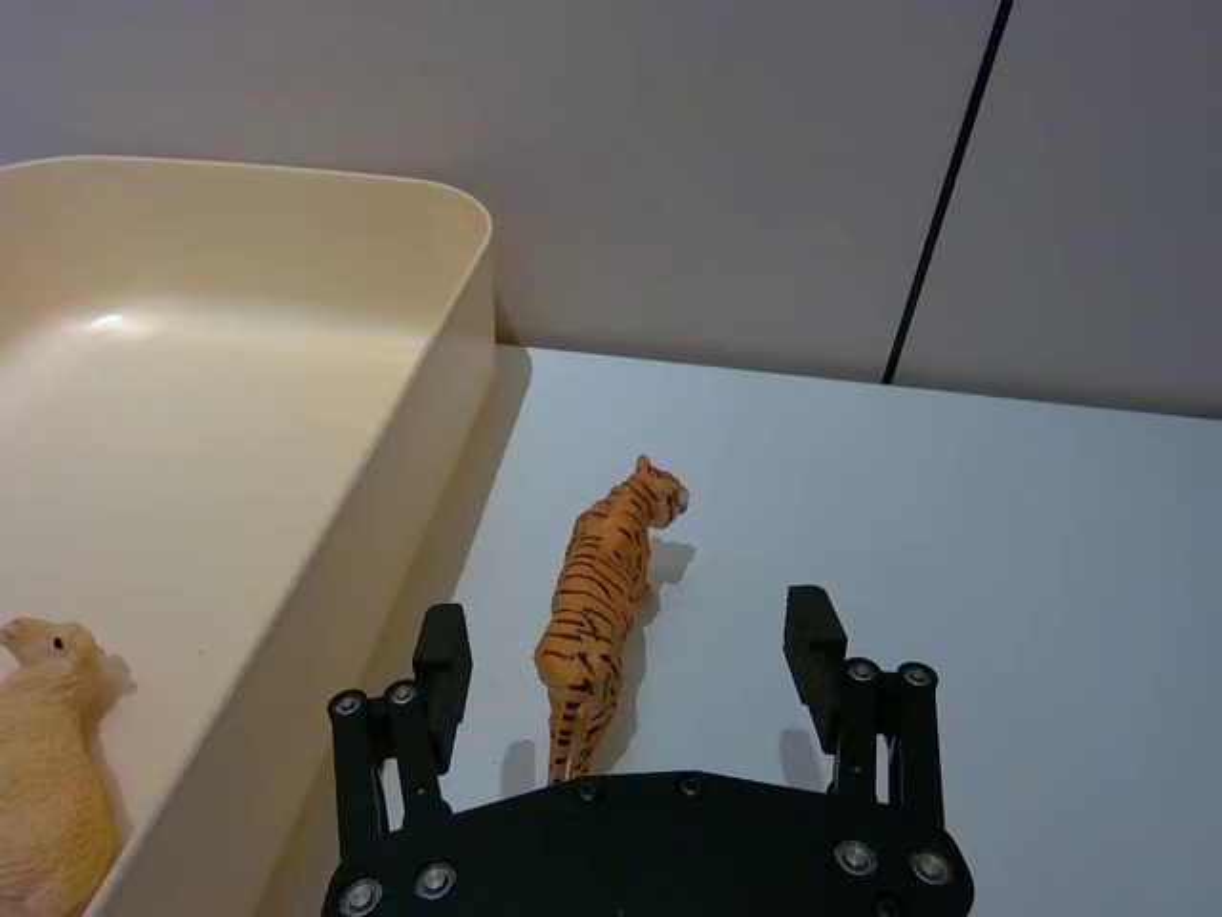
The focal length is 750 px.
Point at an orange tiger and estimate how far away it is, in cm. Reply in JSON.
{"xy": [602, 602], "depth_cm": 21.0}
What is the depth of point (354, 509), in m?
0.20
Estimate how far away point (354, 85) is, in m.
0.32
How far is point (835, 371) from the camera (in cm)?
37.6
